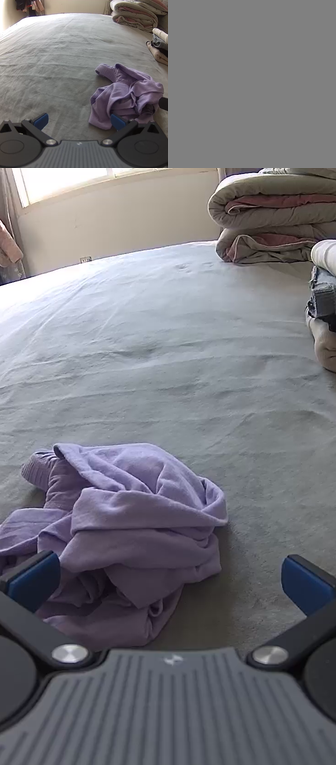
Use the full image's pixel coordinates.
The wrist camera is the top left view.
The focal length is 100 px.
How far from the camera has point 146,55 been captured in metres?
0.382

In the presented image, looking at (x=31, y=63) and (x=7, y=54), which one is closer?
(x=31, y=63)

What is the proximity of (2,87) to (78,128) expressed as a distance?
26.5cm

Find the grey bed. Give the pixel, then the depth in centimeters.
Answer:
(54, 58), 32.1 centimeters

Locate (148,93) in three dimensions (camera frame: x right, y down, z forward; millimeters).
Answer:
(126, 15, 158)

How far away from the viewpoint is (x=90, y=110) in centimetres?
20.0

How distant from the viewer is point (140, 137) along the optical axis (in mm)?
58

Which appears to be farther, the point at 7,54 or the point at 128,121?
the point at 7,54

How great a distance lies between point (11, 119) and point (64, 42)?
37.8 cm

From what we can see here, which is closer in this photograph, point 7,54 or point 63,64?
point 63,64

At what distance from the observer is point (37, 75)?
262mm

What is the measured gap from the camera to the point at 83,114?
0.631 feet

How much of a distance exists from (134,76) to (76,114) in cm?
15.4

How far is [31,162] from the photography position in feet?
0.112

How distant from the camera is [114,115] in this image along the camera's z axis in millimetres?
126

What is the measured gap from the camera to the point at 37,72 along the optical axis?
27.0 centimetres

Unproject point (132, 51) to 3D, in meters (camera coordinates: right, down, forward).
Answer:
(0.225, -0.154, 0.390)

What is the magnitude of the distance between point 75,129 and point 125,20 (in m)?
1.031
